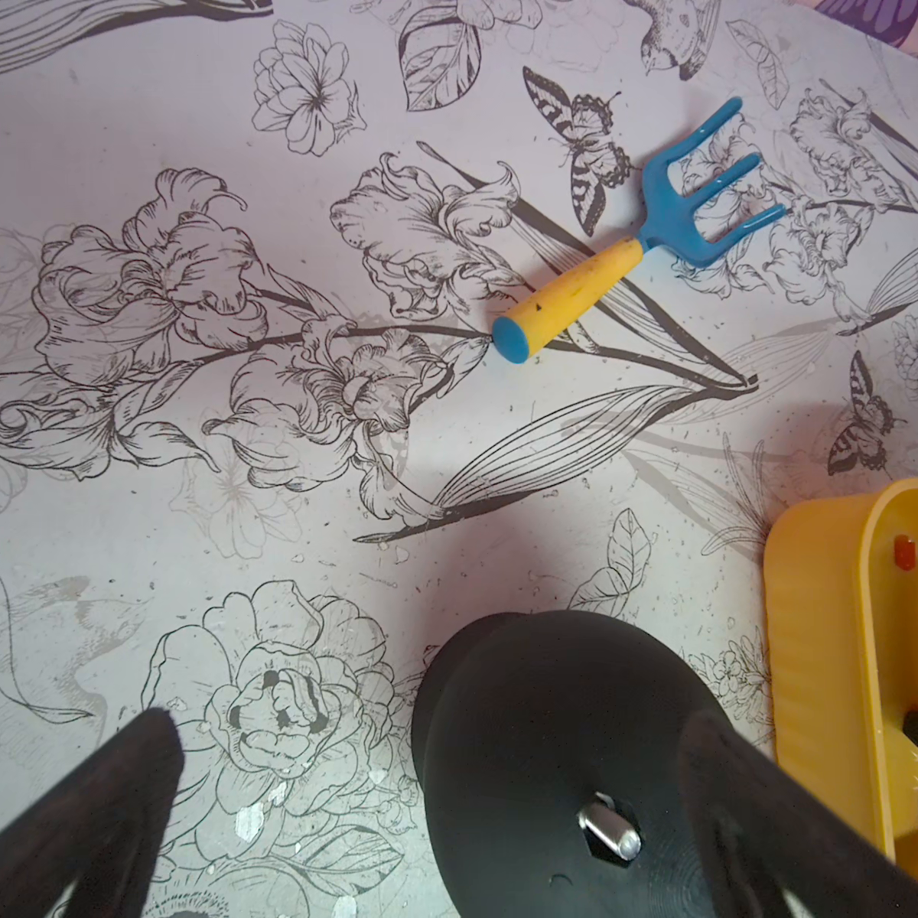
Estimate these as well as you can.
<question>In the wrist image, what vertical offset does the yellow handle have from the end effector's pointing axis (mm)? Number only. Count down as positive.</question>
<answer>-29</answer>
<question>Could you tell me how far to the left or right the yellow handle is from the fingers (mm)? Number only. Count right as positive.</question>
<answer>+58</answer>
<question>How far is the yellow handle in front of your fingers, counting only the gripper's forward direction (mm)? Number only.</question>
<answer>198</answer>
